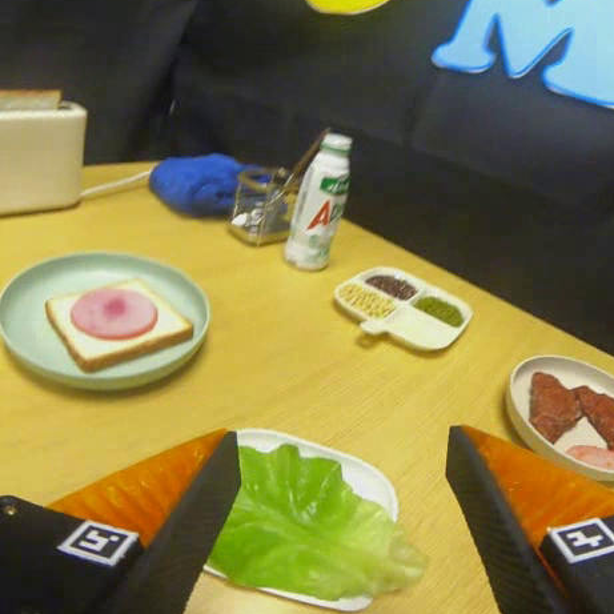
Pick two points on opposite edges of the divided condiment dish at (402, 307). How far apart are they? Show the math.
Physical size ≈ 15.5 cm
Edge pixels: (343, 282), (459, 338)
Size in the image = sqrt((459 - 343)^2 + (338 - 282)^2) = 129 px
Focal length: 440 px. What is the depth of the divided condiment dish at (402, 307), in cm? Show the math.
Depth = focal length * physical size / size in the image = 440 * 15.5 / 129 = 52.9 cm
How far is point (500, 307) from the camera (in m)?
0.601
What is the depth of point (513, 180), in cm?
63.3
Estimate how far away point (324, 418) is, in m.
0.311
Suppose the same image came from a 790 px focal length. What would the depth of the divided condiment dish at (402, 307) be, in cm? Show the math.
Depth = focal length * physical size / size in the image = 790 * 15.5 / 129 = 94.9 cm
